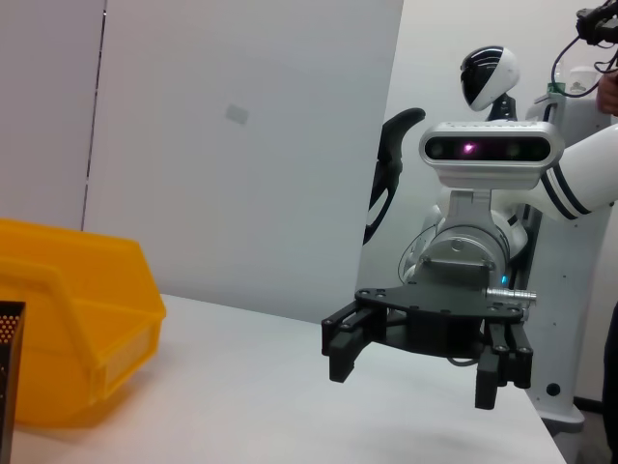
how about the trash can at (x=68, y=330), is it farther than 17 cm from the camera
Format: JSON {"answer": true}
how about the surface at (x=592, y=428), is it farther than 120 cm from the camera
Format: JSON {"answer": true}
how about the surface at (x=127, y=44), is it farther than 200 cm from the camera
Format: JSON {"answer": false}
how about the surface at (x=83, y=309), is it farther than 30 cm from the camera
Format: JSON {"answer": true}
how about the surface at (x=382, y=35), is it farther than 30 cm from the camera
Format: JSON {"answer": true}
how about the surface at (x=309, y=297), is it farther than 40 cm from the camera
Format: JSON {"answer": true}
